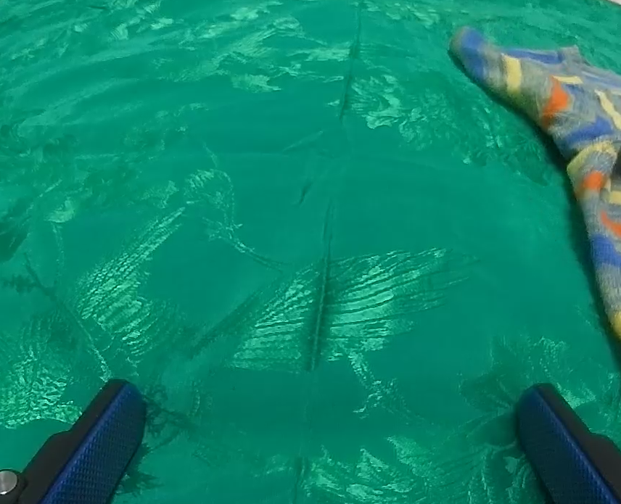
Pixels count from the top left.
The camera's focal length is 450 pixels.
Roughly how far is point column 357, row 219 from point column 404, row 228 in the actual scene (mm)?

Somewhere around 16 millimetres.

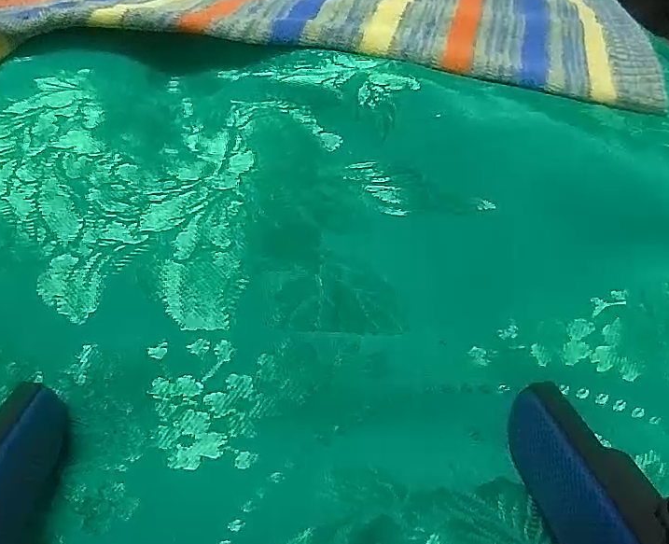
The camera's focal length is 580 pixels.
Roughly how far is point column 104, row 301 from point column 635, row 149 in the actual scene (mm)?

Somewhere around 162 millimetres.

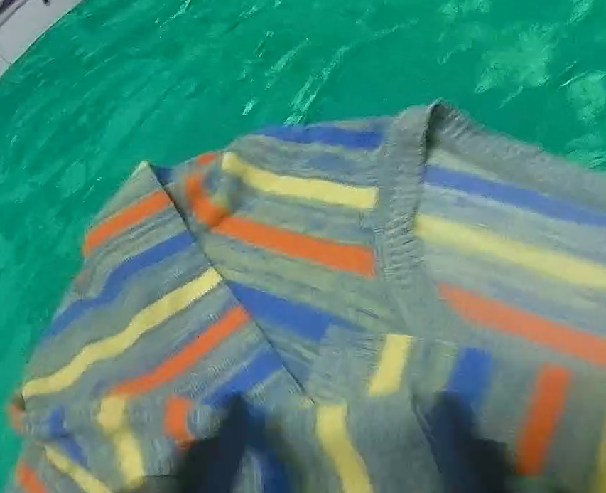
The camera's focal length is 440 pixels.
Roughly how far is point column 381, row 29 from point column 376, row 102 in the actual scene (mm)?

Somewhere around 70 millimetres.

